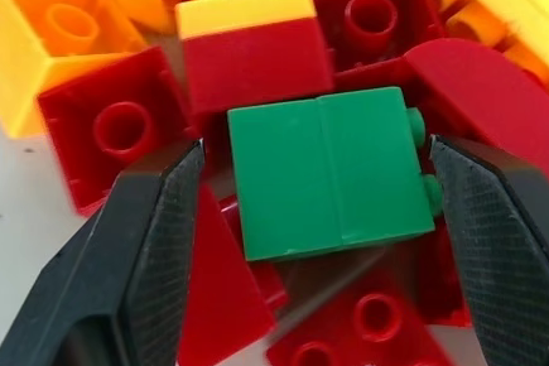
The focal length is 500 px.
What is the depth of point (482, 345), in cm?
8.3
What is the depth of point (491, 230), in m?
0.079
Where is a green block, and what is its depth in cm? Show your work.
Location: (335, 173)
Edge pixels: (235, 188), (420, 160)
Size in pixels = √((420 - 235)² + (188 - 160)²) = 187 px
True size ≈ 3.6 cm
Distance = focal length × true size / size in pixels = 500 × 3.6 / 187 = 9.6 cm
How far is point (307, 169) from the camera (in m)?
0.096
